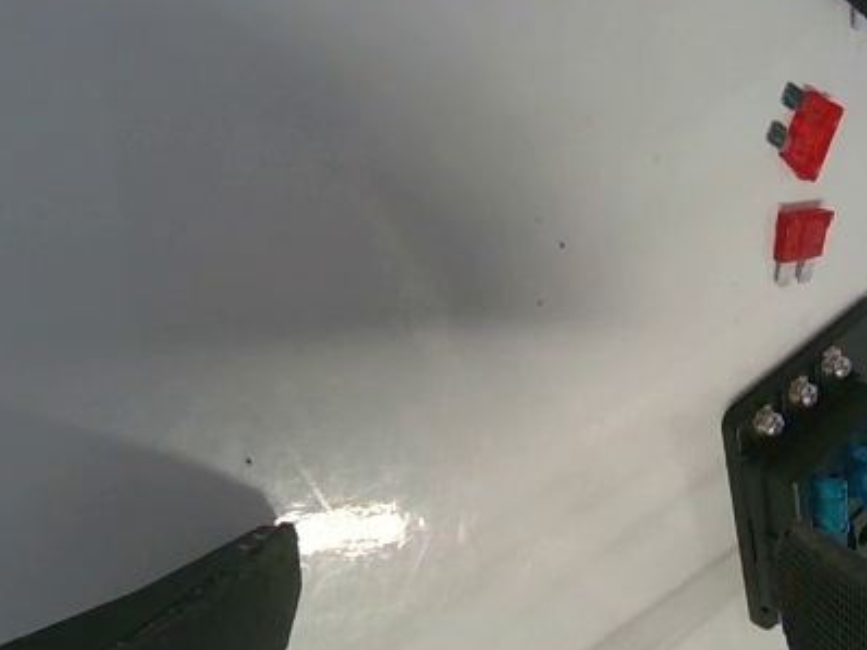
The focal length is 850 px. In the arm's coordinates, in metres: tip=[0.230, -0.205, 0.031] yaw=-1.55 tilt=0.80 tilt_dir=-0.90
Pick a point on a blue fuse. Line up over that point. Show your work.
Blue fuse: pixel (865, 461)
Going straight down, the gripper lands at: (420, 480)
Offset right in the image: about 0.120 m
Offset up in the image: about -0.022 m, ignoring height (the point only appears above the landing spot because of the viewpoint)
Image right, in the arm's axes = (cos(yaw), sin(yaw)) = (cos(-1.55), sin(-1.55)) = (0.021, -1.000)
Image up, in the arm's axes = (-sin(yaw), cos(yaw)) = (1.000, 0.021)
Move = offset right * image right + offset up * image up = 0.120 * (0.021, -1.000) + (-0.022) * (1.000, 0.021) = (-0.019, -0.120) m
Goal = tip + move = (0.230, -0.205) + (-0.019, -0.120) = (0.211, -0.325) m
Distance to move = sqrt((-0.019)^2 + (-0.120)^2) = 0.121 m
Lined up to begin with (within 0.02 m)? 0.121 >= 0.02, so no
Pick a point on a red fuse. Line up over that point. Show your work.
Red fuse: pixel (802, 144)
Going straight down, the gripper lands at: (420, 480)
Offset right in the image: about 0.108 m
Offset up in the image: about 0.057 m
Image right, in the arm's axes = (cos(yaw), sin(yaw)) = (cos(-1.55), sin(-1.55)) = (0.021, -1.000)
Image up, in the arm's axes = (-sin(yaw), cos(yaw)) = (1.000, 0.021)
Move = offset right * image right + offset up * image up = 0.108 * (0.021, -1.000) + 0.057 * (1.000, 0.021) = (0.059, -0.107) m
Goal = tip + move = (0.230, -0.205) + (0.059, -0.107) = (0.289, -0.312) m
Distance to move = sqrt(0.059^2 + (-0.107)^2) = 0.122 m
Lined up to begin with (within 0.02 m)? 0.122 >= 0.02, so no
